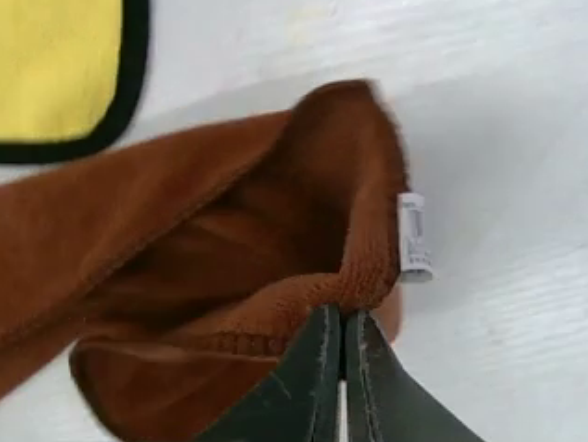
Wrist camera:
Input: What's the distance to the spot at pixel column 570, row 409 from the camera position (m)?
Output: 0.279 m.
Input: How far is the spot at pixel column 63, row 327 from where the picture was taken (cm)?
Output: 29.4 cm.
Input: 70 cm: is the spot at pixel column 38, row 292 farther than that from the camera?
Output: No.
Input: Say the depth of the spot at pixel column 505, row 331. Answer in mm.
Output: 278 mm.
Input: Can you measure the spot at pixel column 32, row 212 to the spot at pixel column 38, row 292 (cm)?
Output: 3.1 cm.
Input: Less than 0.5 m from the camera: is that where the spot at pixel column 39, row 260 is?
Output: Yes.
